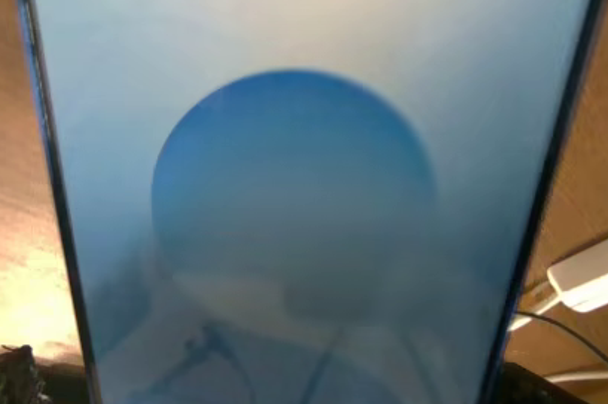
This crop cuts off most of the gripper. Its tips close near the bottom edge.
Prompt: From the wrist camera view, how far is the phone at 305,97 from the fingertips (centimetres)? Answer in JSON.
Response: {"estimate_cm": 5.8}

